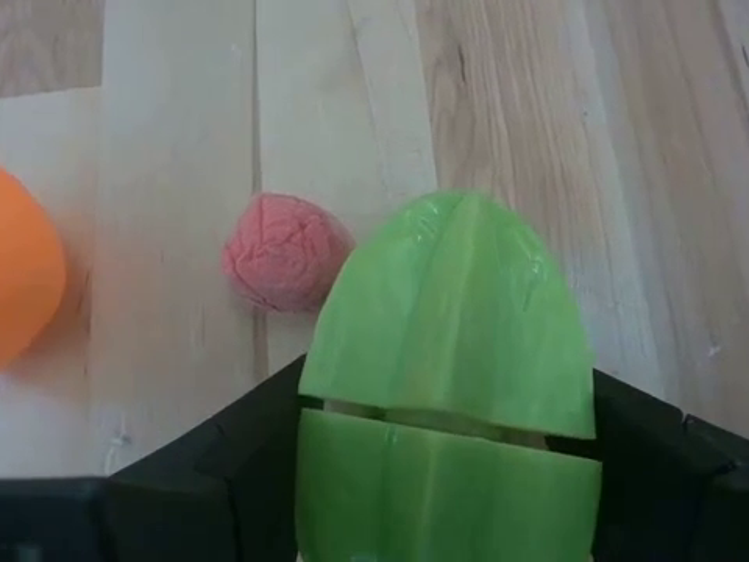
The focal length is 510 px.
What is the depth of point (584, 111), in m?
0.123
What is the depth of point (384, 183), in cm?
12.3
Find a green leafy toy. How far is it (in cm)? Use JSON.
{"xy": [448, 367], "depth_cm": 7.6}
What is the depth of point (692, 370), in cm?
10.8
